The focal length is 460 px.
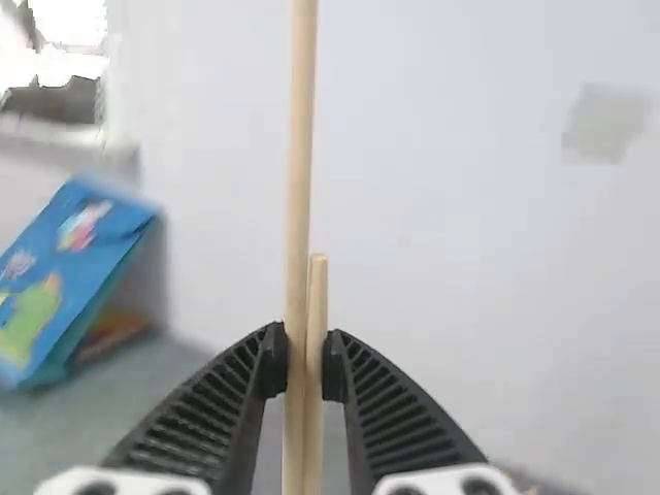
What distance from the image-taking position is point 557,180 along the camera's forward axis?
0.454 meters

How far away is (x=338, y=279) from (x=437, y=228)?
0.149 meters

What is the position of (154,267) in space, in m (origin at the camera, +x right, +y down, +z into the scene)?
(-0.294, 0.031, 0.740)

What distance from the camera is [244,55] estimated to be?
22.18 inches

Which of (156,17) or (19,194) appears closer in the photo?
(156,17)

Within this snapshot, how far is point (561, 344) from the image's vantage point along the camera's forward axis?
49.7 cm

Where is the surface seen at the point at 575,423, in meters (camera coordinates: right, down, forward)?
(0.260, 0.193, 0.515)

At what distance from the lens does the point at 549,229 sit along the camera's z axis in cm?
46.8

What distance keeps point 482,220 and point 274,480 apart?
339mm

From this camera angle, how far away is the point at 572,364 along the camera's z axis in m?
0.498

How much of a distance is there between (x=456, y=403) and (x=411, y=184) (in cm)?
27.7

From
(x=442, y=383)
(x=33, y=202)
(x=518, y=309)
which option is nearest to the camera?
(x=518, y=309)

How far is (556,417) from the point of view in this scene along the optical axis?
52.2 cm

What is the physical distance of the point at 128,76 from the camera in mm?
649

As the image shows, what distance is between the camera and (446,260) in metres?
0.526

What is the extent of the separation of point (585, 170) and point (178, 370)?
1.741ft

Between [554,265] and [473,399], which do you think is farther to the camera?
[473,399]
